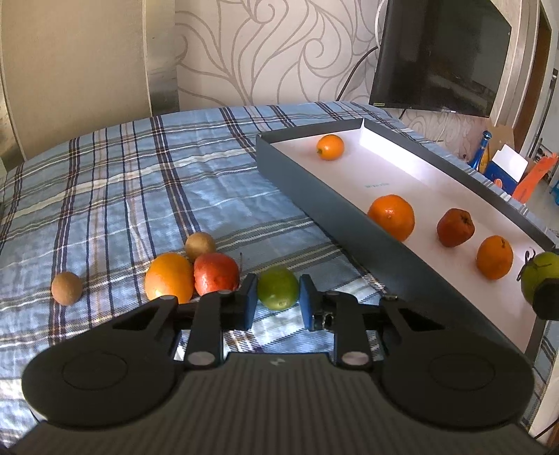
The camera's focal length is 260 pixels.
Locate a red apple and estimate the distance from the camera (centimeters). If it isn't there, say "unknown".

<216, 274>, 15 cm

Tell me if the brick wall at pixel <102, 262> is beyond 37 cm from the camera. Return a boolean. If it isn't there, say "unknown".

unknown

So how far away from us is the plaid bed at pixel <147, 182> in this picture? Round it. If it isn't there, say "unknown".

Along the camera's viewing axis, the plaid bed at pixel <147, 182> is 25 cm out.

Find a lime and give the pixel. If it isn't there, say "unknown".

<278, 288>

